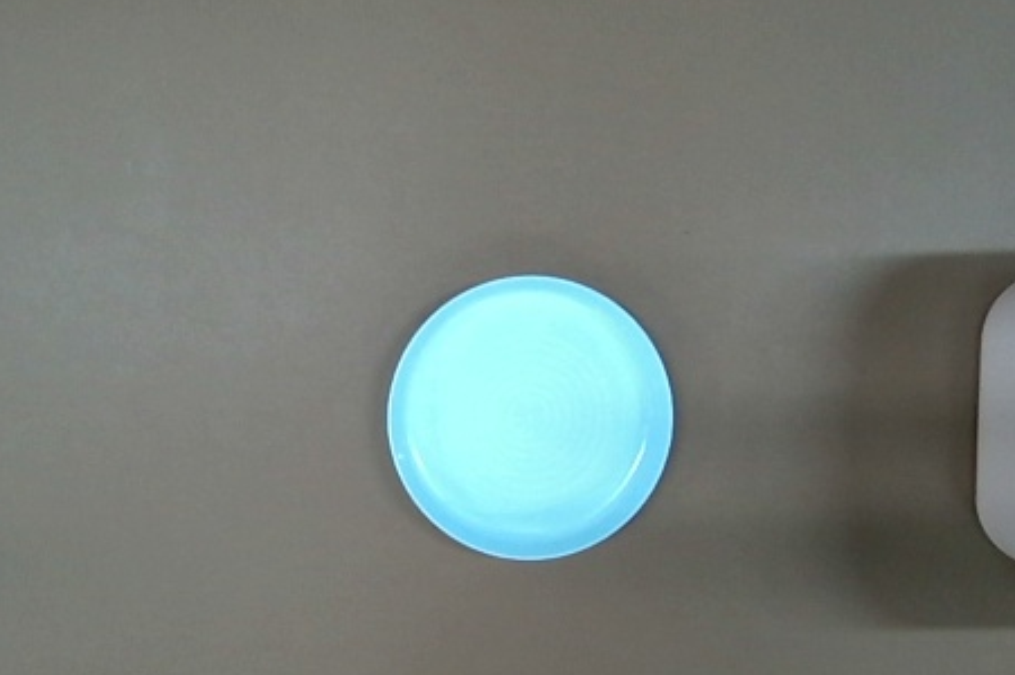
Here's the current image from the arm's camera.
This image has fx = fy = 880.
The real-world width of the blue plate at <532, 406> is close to 18.6 centimetres.
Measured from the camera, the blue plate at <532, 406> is 58.0 centimetres away.
